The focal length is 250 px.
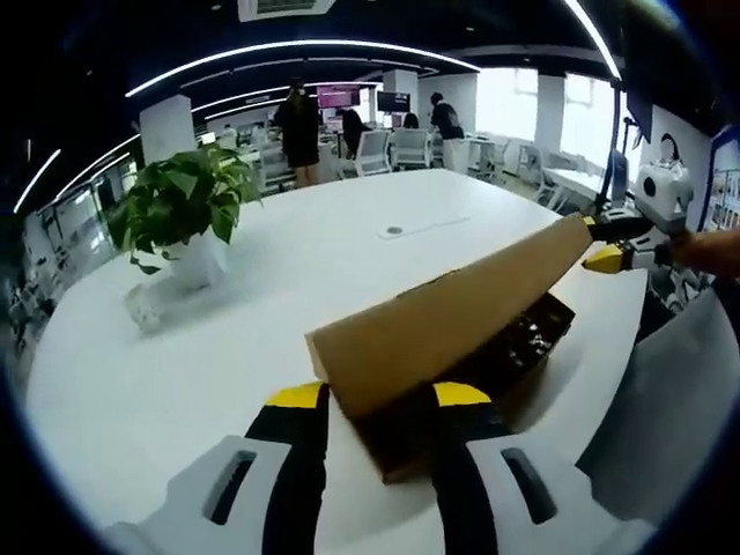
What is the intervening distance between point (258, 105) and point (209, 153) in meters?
6.655

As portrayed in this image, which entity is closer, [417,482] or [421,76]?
[417,482]

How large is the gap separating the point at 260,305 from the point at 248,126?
6.833 meters

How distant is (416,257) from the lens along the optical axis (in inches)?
20.42

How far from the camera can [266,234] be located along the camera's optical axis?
25.22 inches

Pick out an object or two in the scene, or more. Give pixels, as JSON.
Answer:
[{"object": "white table", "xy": [174, 382]}]

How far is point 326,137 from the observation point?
122.71 inches

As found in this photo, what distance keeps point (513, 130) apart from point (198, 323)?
5997 mm

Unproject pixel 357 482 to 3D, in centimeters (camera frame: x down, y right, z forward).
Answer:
(21.2, -2.2, 18.3)

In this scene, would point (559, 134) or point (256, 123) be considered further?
point (256, 123)

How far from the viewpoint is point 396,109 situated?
3.313 metres

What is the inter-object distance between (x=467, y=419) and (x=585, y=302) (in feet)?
1.654

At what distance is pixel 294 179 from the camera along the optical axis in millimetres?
2786

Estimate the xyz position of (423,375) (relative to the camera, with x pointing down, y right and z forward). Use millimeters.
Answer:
(42, 19, 96)

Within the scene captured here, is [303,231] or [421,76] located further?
[421,76]

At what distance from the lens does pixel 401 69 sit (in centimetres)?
489.7

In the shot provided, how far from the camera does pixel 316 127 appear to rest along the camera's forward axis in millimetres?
2385

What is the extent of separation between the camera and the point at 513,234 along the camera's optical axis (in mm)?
609
